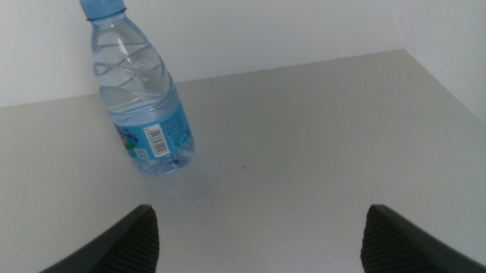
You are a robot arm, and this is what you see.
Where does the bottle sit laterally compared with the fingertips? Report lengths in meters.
The lateral shift required before the jaws line up with the bottle is 0.099 metres left.
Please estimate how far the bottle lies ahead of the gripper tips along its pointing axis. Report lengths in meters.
The gripper's remaining advance to be level with the bottle is 0.195 metres.
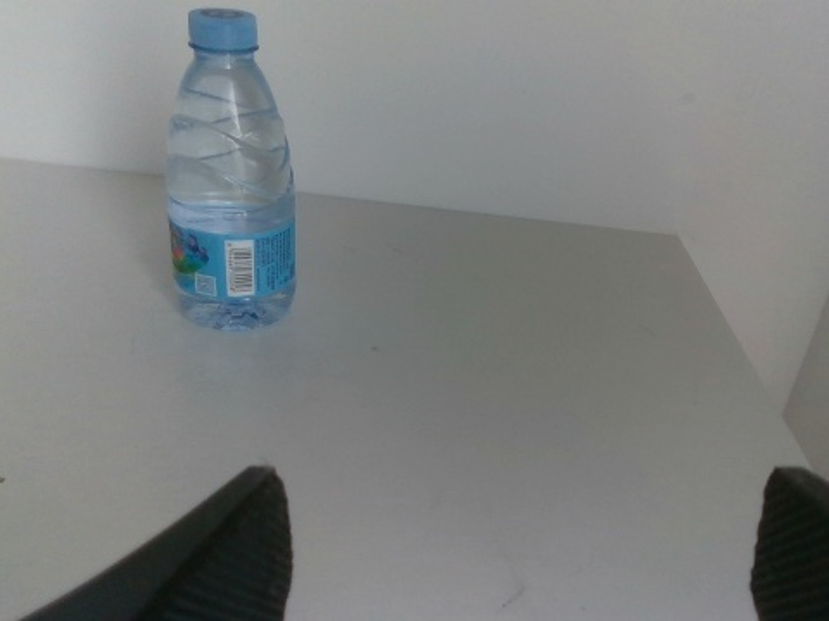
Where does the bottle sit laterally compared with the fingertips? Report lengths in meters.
The lateral shift required before the jaws line up with the bottle is 0.140 metres left.
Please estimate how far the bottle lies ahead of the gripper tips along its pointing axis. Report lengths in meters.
The gripper's remaining advance to be level with the bottle is 0.301 metres.
